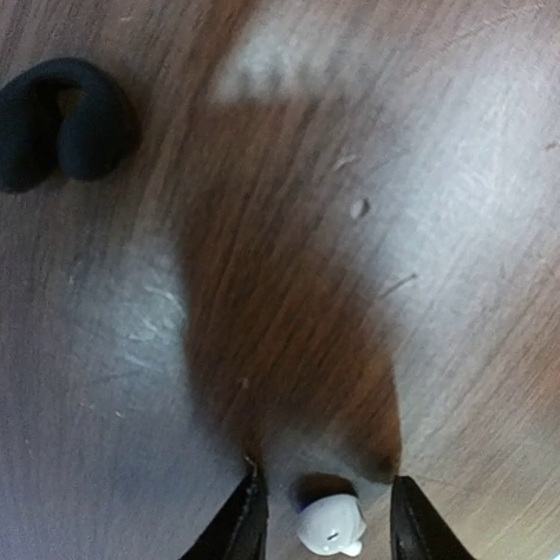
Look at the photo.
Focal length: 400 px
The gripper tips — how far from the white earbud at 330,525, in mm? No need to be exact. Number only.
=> 8
